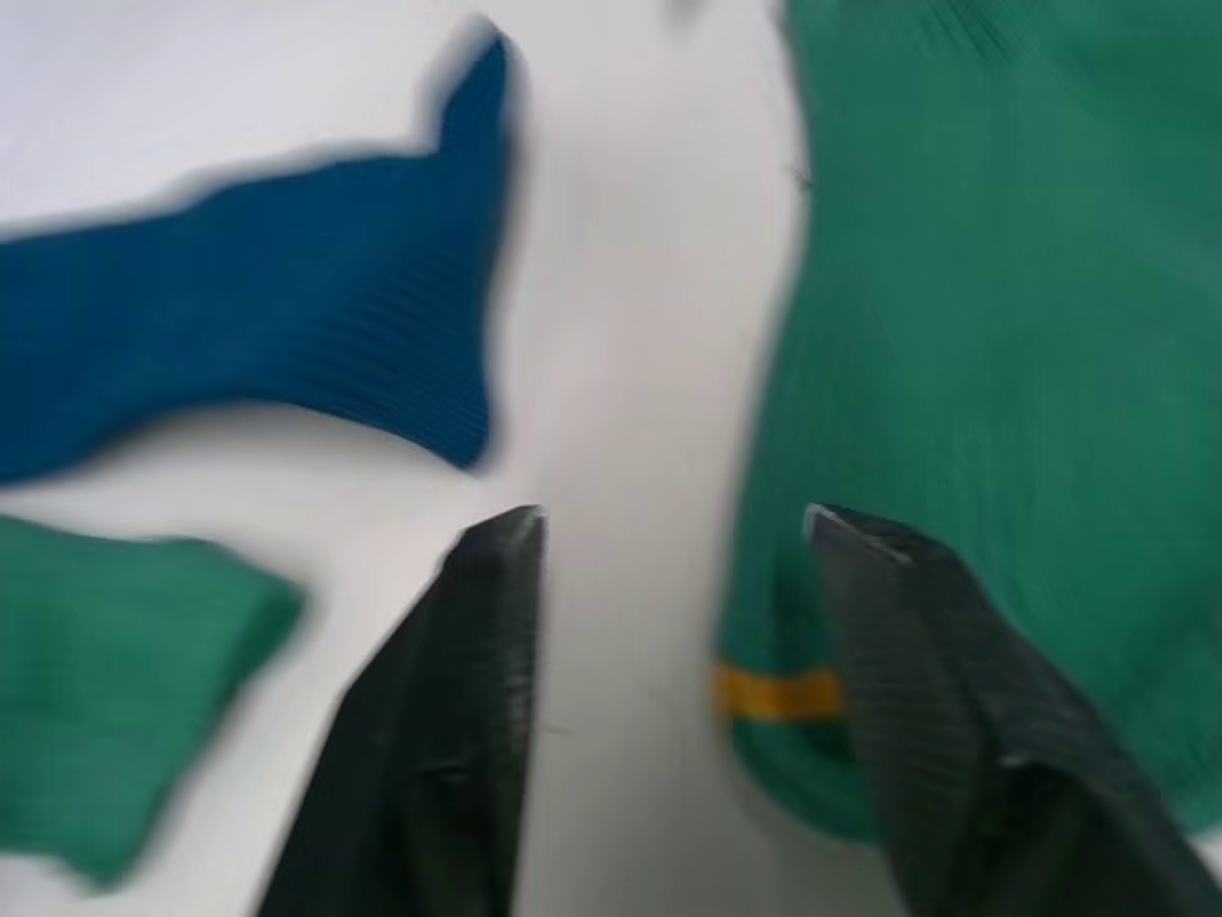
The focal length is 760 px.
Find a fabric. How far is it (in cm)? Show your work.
Pixel: (128, 639)
Endpoints: (111, 880), (152, 543)
Size in pixels = sqrt((152 - 111)^2 + (880 - 543)^2) = 339 px
Actual size: about 5.7 cm
Depth = focal length * actual size / size in pixels = 760 * 5.7 / 339 = 12.8 cm
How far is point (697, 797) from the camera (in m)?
0.104
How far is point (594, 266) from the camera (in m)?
0.164
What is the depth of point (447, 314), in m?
0.146
